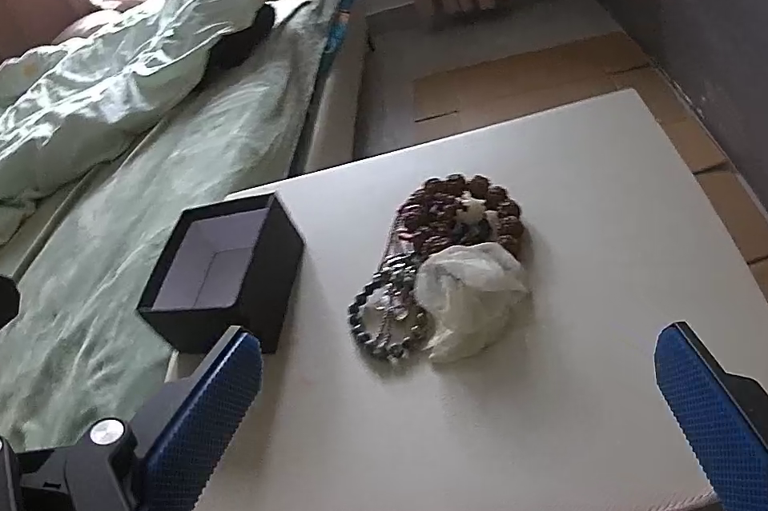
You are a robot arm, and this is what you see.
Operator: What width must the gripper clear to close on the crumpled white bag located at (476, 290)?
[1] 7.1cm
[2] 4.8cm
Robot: 1
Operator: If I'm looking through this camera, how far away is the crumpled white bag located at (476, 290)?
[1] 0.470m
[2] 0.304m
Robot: 2
